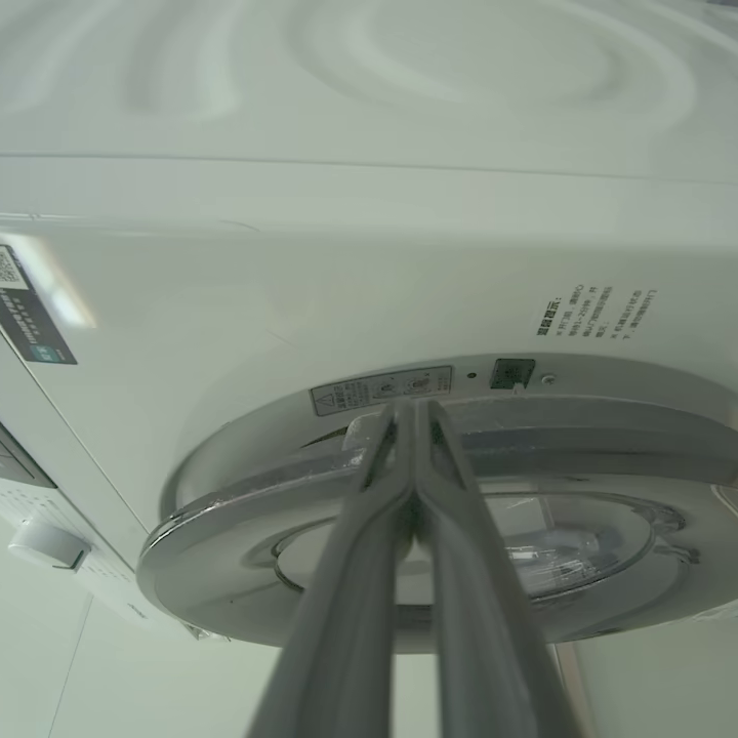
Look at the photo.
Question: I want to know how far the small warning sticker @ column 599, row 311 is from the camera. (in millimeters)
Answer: Depth: 217 mm.

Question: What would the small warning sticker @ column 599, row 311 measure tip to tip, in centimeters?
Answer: Somewhere around 4.7 cm.

